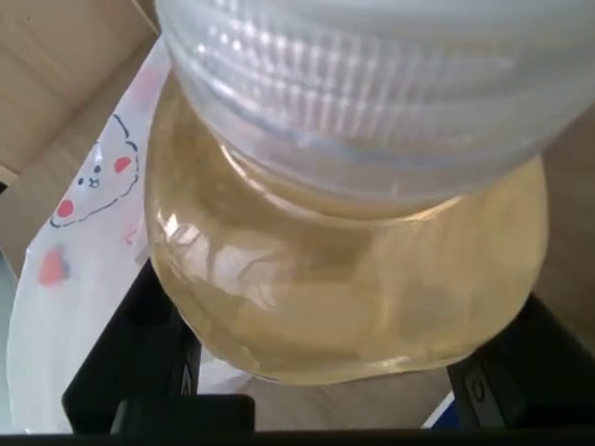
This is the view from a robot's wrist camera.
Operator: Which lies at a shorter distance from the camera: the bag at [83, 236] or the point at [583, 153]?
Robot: The bag at [83, 236], it seems.
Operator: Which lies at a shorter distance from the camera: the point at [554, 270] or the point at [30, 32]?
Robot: The point at [554, 270], it seems.
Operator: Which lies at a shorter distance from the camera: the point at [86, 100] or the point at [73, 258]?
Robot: The point at [73, 258], it seems.
